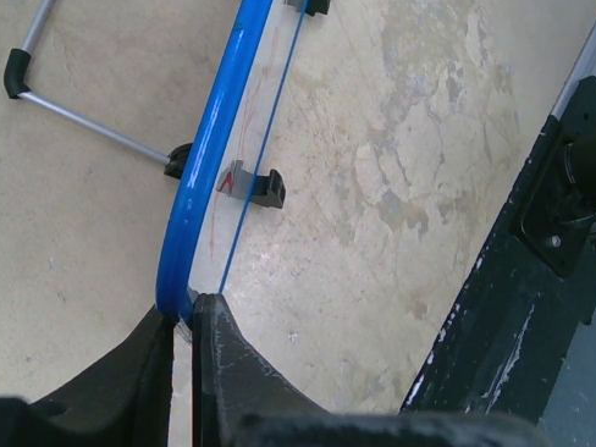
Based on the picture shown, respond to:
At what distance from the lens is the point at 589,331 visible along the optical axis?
481 millimetres

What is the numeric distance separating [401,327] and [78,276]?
8.81 inches

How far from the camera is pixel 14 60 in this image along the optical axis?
0.258 m

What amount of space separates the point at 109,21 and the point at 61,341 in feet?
0.611

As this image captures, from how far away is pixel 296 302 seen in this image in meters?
0.338

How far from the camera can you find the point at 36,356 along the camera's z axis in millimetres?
250

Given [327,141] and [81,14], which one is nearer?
[81,14]

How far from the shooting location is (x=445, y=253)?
41.4 centimetres

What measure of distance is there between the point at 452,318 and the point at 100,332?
257 mm

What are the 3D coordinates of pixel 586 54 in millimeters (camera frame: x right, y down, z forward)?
(279, -166, 554)

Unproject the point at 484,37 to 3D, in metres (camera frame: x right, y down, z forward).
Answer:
(0.159, -0.162, 0.479)

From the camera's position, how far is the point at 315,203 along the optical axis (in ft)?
1.173

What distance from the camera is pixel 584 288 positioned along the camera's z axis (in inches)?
19.12

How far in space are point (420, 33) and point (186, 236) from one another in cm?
39.9

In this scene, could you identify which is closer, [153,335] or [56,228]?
[153,335]

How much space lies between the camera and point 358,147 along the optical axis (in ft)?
1.262

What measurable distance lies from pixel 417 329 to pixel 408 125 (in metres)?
0.152

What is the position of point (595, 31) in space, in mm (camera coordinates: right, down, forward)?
(296, -194, 571)

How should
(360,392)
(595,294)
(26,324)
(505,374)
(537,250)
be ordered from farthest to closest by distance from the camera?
1. (595,294)
2. (537,250)
3. (505,374)
4. (360,392)
5. (26,324)

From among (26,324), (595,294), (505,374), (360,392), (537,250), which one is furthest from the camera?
(595,294)

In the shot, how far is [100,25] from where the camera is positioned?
29.4 cm

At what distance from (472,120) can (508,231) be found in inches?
3.75

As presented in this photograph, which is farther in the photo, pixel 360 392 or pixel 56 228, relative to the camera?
pixel 360 392
